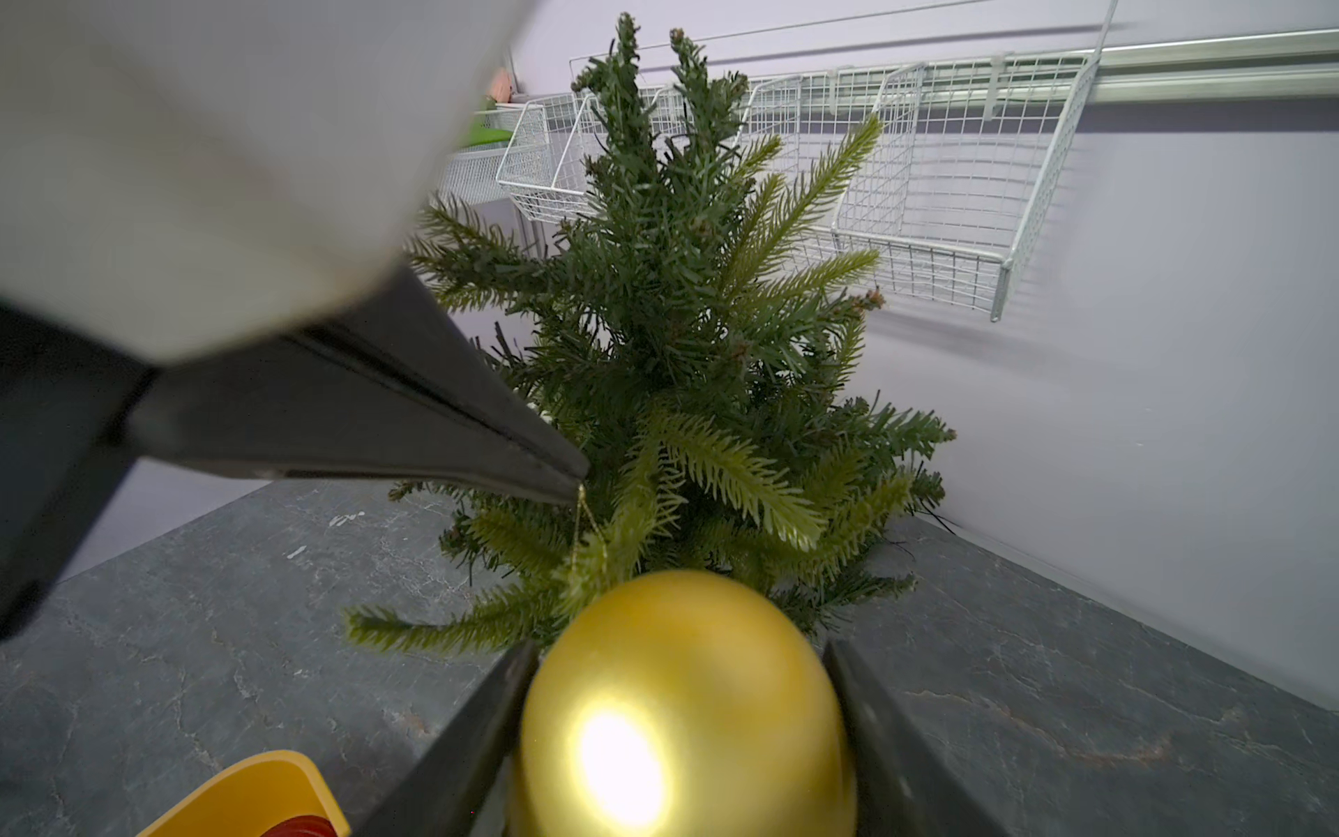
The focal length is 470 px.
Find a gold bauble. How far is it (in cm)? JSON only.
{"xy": [685, 734], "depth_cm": 6.8}
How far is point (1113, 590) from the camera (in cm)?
44.0
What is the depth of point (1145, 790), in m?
0.312
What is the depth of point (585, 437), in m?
0.211
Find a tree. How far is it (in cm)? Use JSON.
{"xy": [681, 234], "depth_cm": 18.5}
